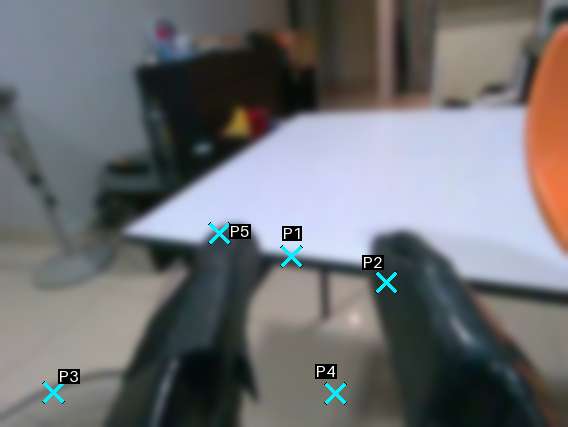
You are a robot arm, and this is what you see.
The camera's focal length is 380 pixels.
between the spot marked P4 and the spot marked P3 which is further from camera spot marked P4
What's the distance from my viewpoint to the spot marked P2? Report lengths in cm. 9
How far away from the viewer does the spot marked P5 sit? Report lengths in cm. 9
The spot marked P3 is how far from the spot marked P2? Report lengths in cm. 56
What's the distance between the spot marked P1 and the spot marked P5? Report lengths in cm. 31
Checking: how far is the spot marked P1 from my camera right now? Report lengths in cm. 40
